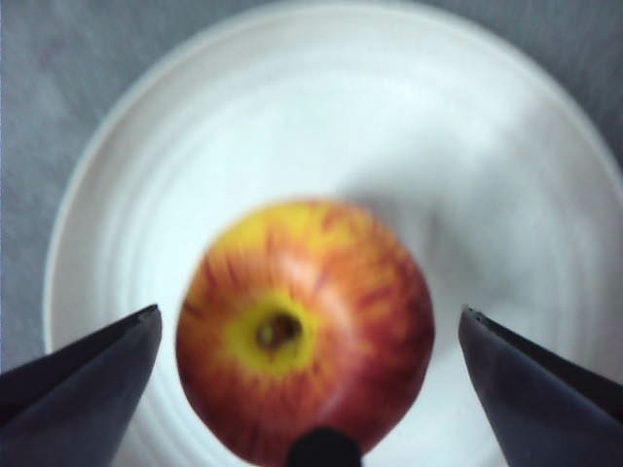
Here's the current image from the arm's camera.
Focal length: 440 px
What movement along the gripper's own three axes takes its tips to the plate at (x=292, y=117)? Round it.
Left by 1 centimetre, then up by 5 centimetres, then forward by 5 centimetres

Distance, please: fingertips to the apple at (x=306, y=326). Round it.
3 centimetres

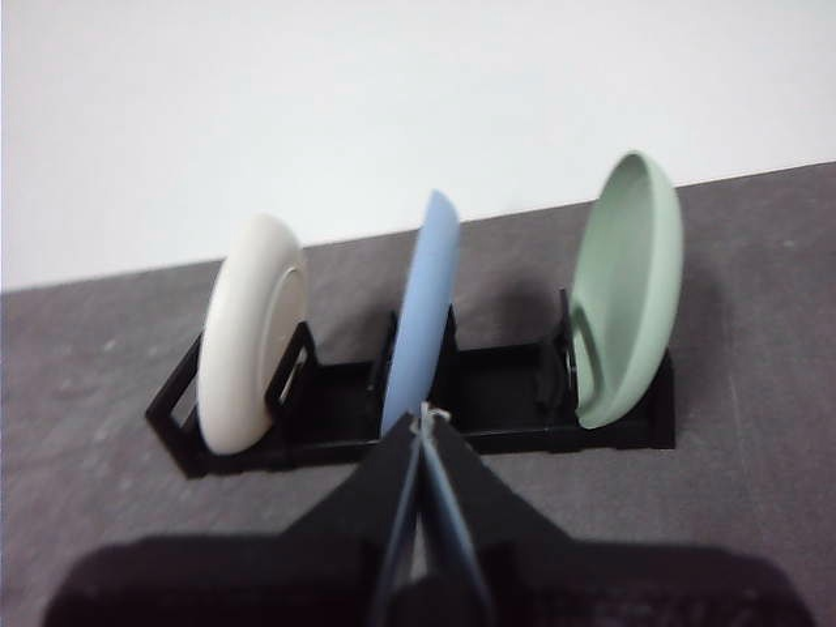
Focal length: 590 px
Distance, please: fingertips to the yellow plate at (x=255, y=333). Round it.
31 centimetres

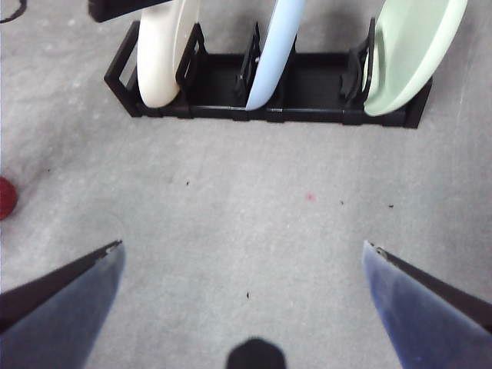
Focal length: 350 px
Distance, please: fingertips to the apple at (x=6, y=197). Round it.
45 centimetres

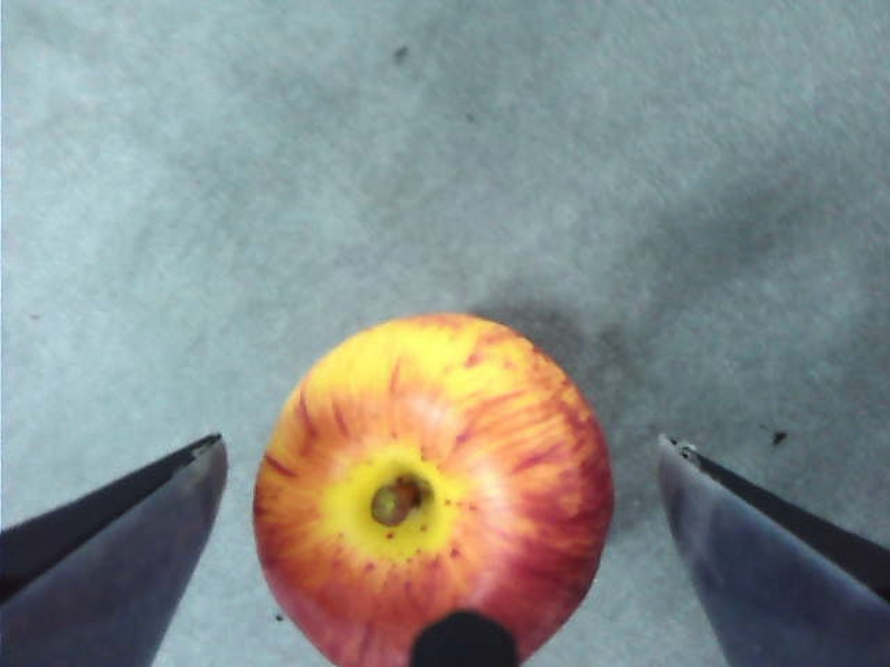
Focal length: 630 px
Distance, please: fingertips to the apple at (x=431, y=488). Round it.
3 centimetres

